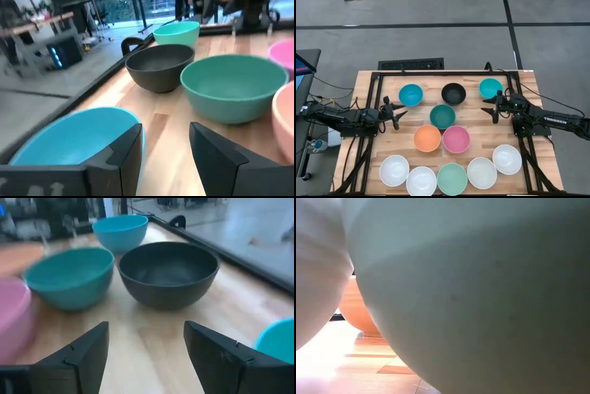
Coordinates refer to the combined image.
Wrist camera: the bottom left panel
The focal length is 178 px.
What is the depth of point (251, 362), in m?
0.058
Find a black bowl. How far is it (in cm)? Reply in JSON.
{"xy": [170, 271], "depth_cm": 33.2}
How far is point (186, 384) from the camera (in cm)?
18.9
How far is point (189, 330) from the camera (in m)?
0.097
